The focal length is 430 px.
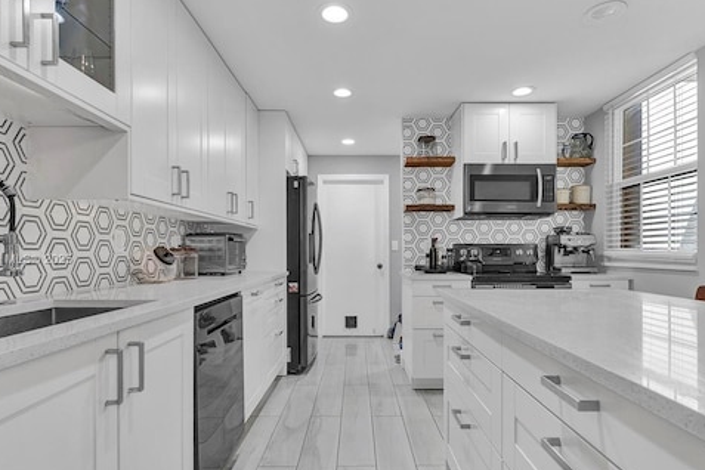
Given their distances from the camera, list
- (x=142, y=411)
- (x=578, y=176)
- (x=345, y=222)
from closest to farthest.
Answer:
1. (x=142, y=411)
2. (x=578, y=176)
3. (x=345, y=222)

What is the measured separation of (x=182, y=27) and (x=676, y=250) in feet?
11.9

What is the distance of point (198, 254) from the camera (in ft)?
9.71

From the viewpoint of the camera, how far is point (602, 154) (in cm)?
403

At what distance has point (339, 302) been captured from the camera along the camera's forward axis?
553cm

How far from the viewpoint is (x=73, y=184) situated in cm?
170

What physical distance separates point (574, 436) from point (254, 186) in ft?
10.9

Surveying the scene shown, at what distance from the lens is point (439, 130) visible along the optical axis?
4.26 m

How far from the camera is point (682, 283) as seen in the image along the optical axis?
3.03m

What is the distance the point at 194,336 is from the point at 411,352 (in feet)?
6.88

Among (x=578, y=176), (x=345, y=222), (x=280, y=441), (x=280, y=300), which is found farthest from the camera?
(x=345, y=222)

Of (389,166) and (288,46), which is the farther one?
(389,166)

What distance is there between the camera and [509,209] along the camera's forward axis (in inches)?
146

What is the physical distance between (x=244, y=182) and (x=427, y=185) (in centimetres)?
178

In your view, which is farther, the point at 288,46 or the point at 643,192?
the point at 643,192

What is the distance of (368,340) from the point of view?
5.24m

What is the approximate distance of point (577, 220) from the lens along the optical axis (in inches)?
167

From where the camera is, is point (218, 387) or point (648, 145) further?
point (648, 145)

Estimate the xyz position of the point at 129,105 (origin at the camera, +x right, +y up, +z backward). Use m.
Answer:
(-0.89, 0.51, -1.75)

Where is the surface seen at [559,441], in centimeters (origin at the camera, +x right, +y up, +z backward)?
(42, -42, -84)

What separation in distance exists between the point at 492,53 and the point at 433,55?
389mm

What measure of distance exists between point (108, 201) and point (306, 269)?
205cm

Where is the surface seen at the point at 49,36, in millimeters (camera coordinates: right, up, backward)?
(-890, 580, -1305)
